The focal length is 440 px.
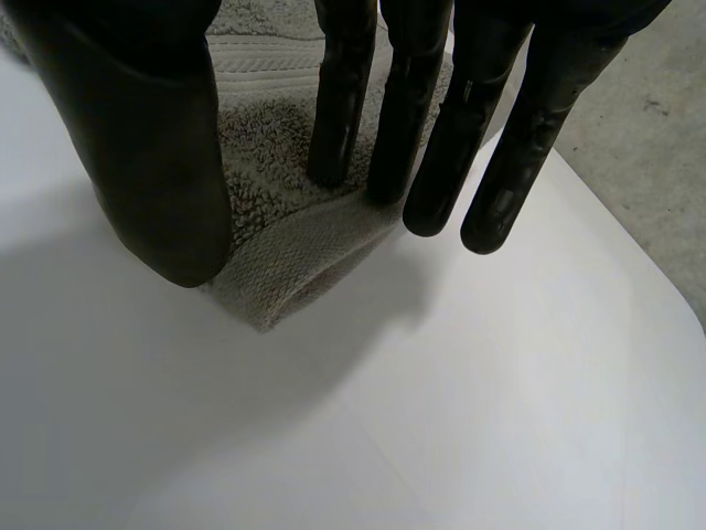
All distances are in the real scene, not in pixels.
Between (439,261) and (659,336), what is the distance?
0.275m

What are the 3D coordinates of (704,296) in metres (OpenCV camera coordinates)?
(0.436, 0.043, 0.528)

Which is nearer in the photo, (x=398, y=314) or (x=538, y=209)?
(x=398, y=314)

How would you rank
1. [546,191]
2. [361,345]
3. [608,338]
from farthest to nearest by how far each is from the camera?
1. [546,191]
2. [608,338]
3. [361,345]

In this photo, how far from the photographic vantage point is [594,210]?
1.575ft

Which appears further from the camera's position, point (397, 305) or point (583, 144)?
point (583, 144)

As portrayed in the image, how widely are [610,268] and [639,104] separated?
0.256m

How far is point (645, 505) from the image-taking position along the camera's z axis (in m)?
0.192

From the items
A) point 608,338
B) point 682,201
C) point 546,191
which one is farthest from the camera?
point 682,201

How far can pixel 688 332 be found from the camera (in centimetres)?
44.2

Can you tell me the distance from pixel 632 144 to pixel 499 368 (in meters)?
0.477

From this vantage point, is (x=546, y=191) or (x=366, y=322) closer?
(x=366, y=322)

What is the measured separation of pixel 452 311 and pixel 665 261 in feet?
1.650

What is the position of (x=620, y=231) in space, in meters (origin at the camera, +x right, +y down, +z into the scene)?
(0.321, -0.036, 0.510)

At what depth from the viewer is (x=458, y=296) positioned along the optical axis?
0.615 feet

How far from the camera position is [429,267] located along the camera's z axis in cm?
18.6

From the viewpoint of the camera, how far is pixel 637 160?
1.706 ft

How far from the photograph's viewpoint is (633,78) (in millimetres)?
497

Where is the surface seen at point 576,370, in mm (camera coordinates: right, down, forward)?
(114, 55, 216)

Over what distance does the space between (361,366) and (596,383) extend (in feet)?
0.504

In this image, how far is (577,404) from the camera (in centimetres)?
19.9

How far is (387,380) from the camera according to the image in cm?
14.1

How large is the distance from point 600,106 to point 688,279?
240 millimetres
